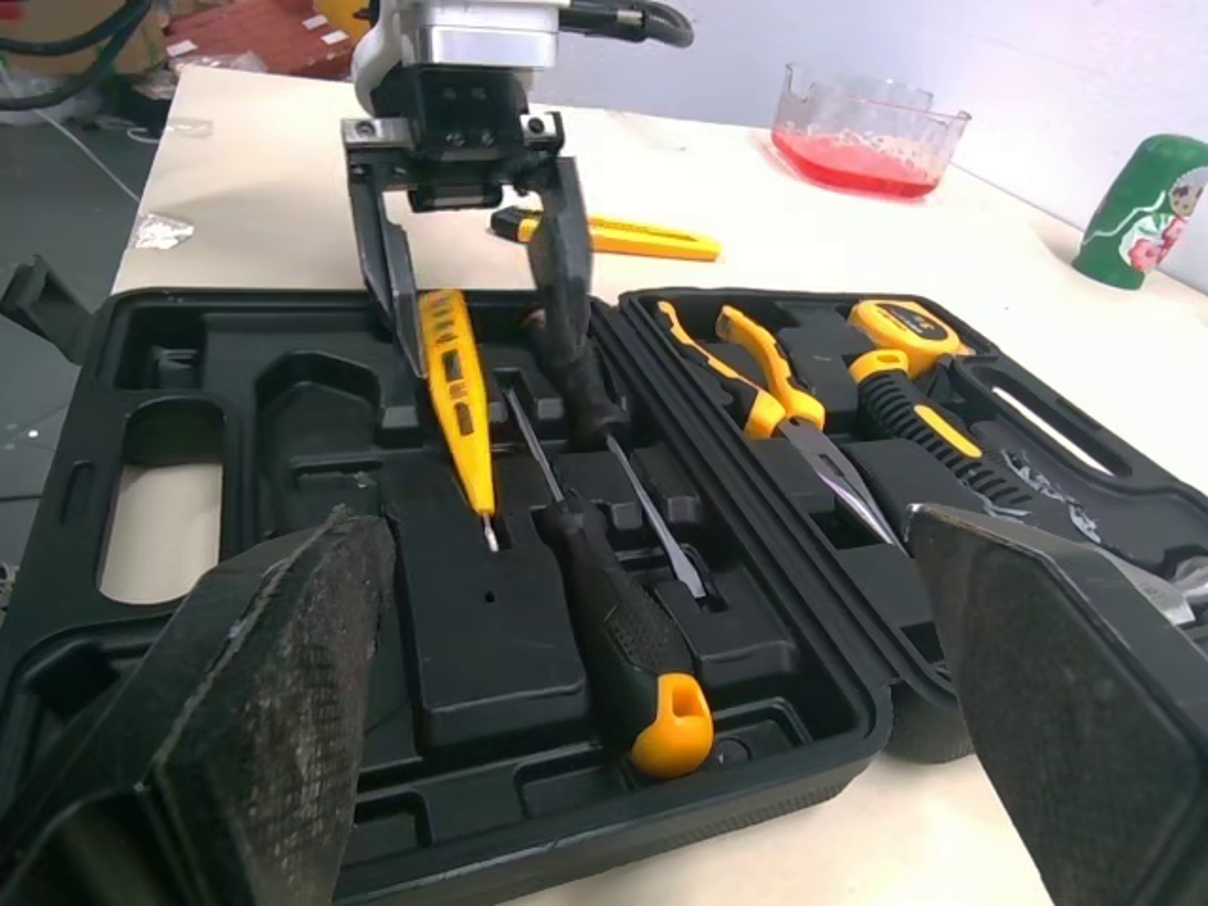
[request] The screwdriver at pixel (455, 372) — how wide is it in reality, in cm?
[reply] 1.6 cm
